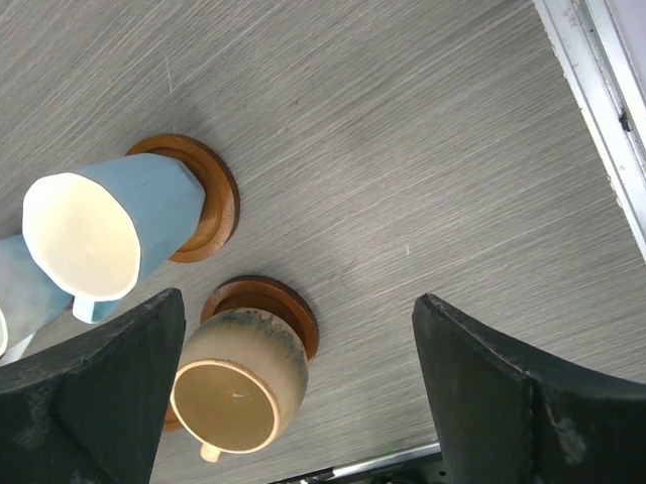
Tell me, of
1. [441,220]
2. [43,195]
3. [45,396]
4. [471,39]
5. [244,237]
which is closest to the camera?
[45,396]

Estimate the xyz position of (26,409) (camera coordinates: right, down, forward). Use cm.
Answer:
(-4.5, 2.6, 6.4)

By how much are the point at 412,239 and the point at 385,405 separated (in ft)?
0.539

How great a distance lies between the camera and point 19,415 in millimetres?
62

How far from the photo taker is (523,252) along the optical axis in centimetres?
32.6

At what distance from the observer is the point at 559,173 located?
11.91 inches

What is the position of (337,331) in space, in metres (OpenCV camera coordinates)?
(0.013, 0.078, 0.382)

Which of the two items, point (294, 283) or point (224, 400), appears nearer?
point (224, 400)

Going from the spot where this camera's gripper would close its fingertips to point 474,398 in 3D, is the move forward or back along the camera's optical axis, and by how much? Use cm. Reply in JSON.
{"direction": "back", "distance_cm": 5.3}

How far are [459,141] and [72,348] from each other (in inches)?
10.98

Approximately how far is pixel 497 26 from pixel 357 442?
369 millimetres

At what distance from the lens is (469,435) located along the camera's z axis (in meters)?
0.099

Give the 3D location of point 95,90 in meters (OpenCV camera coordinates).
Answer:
(-0.186, -0.124, 0.348)

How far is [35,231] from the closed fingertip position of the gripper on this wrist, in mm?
205

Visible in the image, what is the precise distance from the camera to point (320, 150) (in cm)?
33.0

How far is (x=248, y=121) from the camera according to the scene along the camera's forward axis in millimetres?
333

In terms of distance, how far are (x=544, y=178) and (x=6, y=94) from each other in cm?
43.9

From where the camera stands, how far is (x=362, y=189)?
334 millimetres

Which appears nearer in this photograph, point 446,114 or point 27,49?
point 446,114

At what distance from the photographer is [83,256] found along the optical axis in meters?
0.272

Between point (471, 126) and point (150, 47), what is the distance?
24.4cm

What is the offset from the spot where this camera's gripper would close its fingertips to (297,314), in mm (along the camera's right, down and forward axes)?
(-13, 42, 223)

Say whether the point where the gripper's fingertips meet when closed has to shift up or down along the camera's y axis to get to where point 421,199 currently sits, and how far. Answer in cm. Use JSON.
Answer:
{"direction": "up", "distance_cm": 5.2}

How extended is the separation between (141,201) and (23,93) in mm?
209

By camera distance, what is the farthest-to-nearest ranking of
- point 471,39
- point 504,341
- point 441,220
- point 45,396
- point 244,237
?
point 244,237 > point 441,220 > point 471,39 > point 504,341 > point 45,396

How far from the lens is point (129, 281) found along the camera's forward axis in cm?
25.8
